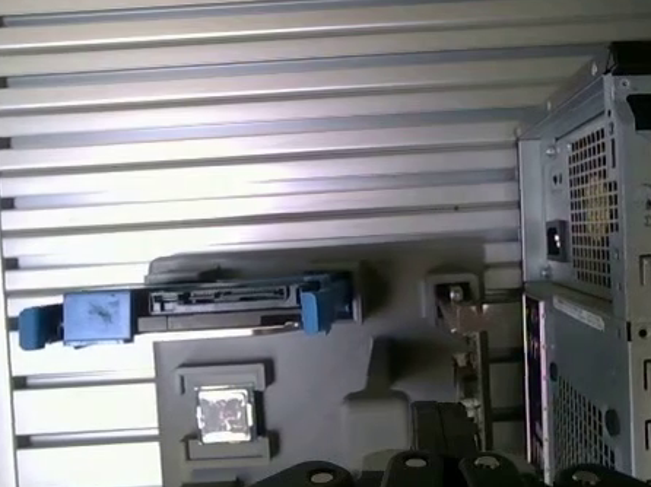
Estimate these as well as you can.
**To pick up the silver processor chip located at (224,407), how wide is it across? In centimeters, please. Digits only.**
3.6

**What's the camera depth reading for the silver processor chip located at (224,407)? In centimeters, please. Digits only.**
36.2

